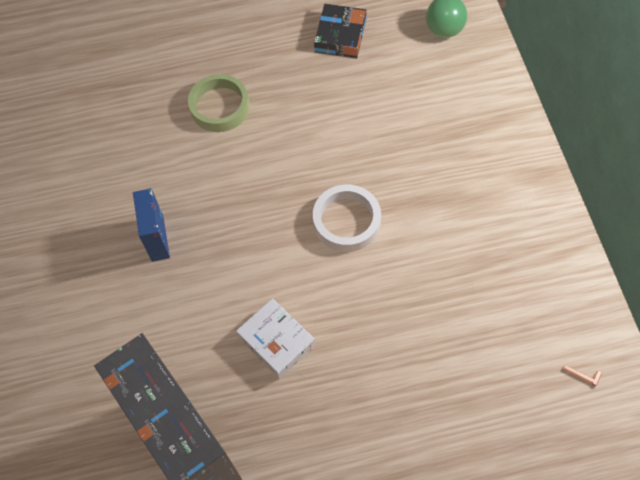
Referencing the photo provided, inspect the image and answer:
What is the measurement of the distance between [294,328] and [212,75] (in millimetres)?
446

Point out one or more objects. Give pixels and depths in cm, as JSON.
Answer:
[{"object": "ball", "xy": [446, 17], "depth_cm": 129.2}]

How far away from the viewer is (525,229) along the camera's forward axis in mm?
1188

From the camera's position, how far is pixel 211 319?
3.740 feet

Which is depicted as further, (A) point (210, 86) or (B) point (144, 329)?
(A) point (210, 86)

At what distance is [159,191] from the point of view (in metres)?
1.233

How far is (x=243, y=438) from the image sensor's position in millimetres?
1066

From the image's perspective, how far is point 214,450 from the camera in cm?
85.8

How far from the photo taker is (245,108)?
127.0cm

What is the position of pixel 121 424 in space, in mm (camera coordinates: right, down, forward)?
(-260, 242, 1079)

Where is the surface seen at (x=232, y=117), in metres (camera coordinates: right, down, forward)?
(-0.134, -0.187, 1.260)

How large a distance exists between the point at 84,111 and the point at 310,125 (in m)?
0.359

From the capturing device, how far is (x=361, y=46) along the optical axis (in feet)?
4.407

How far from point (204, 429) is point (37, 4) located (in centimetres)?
88.1

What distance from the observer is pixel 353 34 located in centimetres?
132.0

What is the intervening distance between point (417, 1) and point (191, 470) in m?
0.882

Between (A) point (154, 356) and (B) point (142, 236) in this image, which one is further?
(B) point (142, 236)

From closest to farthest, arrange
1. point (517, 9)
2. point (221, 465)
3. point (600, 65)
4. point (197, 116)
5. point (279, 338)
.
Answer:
point (221, 465)
point (279, 338)
point (197, 116)
point (600, 65)
point (517, 9)
